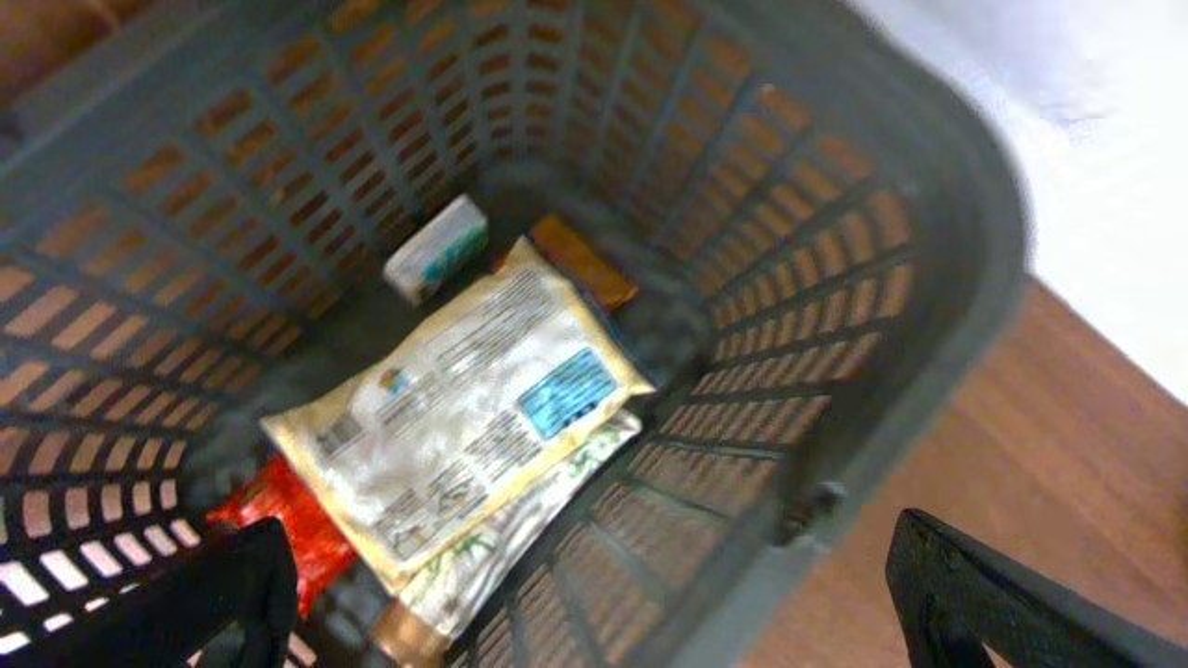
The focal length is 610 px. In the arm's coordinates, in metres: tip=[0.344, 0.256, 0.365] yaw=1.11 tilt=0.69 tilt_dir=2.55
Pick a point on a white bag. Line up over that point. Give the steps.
White bag: pixel (464, 436)
Where the gripper would land: (541, 490)
Gap right in the picture ≈ -0.049 m
Gap up in the picture ≈ 0.033 m
Picture right, in the arm's axes = (cos(yaw), sin(yaw)) = (cos(1.11), sin(1.11)) = (0.445, 0.896)
Picture up, in the arm's axes = (-sin(yaw), cos(yaw)) = (-0.896, 0.445)
Move = gap right * picture right + gap up * picture up = -0.049 * (0.445, 0.896) + 0.033 * (-0.896, 0.445) = (-0.051, -0.029) m
Goal = tip + move = (0.344, 0.256) + (-0.051, -0.029) = (0.293, 0.227) m
Length of the move = sqrt((-0.051)^2 + (-0.029)^2) = 0.059 m
Lined up already (within 0.02 m)? 0.059 >= 0.02, so no
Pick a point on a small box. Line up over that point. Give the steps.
Small box: pixel (440, 251)
Where the gripper would land: (541, 490)
Gap right in the picture ≈ -0.072 m
Gap up in the picture ≈ 0.155 m
Picture right, in the arm's axes = (cos(yaw), sin(yaw)) = (cos(1.11), sin(1.11)) = (0.445, 0.896)
Picture up, in the arm's axes = (-sin(yaw), cos(yaw)) = (-0.896, 0.445)
Move = gap right * picture right + gap up * picture up = -0.072 * (0.445, 0.896) + 0.155 * (-0.896, 0.445) = (-0.171, 0.004) m
Goal = tip + move = (0.344, 0.256) + (-0.171, 0.004) = (0.173, 0.260) m
Length of the move = sqrt((-0.171)^2 + 0.004^2) = 0.171 m
Lined up already (within 0.02 m)? 0.171 >= 0.02, so no
